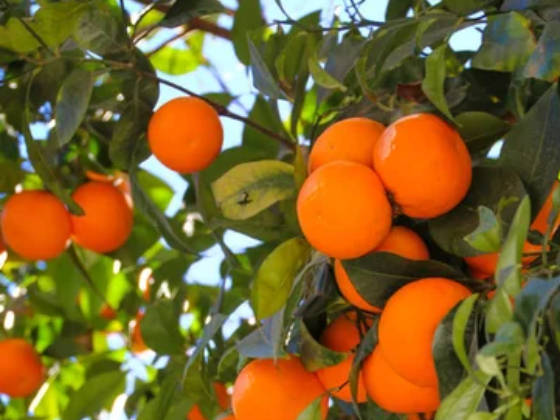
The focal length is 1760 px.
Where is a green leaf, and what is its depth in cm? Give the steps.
Position in the image: (537, 148)
Endpoints: (532, 214), (551, 87)
Apparent span = sqrt((551 - 532)^2 + (214 - 87)^2) = 128 px
Physical span ≈ 9.5 cm
Depth = focal length * physical span / apparent span = 1760 * 9.5 / 128 = 130.6 cm
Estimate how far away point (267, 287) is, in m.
1.350
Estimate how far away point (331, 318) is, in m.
1.438
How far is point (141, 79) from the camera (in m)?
1.665
